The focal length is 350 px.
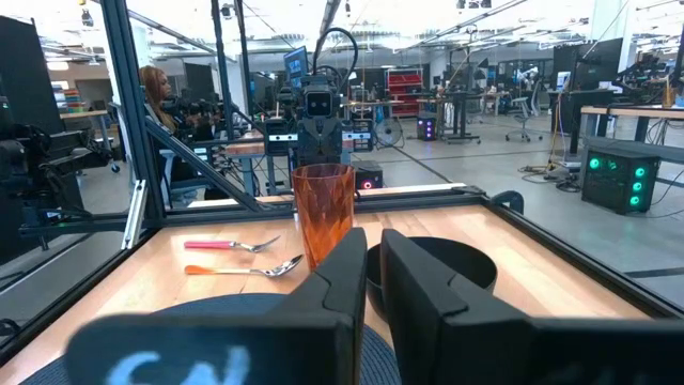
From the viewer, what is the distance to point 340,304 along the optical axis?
0.201 ft

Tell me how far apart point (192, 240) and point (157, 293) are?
18.9 cm

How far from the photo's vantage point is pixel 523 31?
15.704 ft

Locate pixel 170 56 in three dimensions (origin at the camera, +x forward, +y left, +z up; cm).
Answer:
(427.6, 212.3, 169.3)

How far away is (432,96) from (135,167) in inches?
188.78

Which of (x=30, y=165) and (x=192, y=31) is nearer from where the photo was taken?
(x=30, y=165)

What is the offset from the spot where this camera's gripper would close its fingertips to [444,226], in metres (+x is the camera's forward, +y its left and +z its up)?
(0.581, -0.196, -0.050)

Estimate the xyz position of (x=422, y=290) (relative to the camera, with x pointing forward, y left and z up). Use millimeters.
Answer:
(70, -17, -20)

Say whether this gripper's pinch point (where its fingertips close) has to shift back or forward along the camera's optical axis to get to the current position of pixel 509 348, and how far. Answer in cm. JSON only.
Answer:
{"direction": "back", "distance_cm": 6.7}

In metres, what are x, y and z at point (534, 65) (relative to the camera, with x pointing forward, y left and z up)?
(4.952, -2.810, 1.824)

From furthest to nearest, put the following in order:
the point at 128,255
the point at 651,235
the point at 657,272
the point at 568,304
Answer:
the point at 651,235 → the point at 657,272 → the point at 128,255 → the point at 568,304

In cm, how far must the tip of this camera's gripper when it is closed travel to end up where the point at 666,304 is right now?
47.5

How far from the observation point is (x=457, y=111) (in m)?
5.029

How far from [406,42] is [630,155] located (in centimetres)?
309.8

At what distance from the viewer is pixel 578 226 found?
2.601m

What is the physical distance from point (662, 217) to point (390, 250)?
11.908 ft

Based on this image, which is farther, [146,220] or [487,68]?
[487,68]

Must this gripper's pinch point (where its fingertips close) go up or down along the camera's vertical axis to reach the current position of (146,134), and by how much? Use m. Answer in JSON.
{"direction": "up", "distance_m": 0.139}

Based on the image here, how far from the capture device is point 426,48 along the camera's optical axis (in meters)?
4.889

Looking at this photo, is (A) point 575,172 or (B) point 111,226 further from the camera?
(A) point 575,172

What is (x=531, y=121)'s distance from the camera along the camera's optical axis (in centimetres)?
509.9

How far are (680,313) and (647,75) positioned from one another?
12.599 ft

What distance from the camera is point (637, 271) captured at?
2014mm

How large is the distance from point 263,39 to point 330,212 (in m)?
4.492

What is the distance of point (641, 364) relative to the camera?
35 millimetres

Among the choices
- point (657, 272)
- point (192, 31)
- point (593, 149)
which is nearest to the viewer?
point (657, 272)

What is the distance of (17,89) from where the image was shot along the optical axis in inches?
89.80
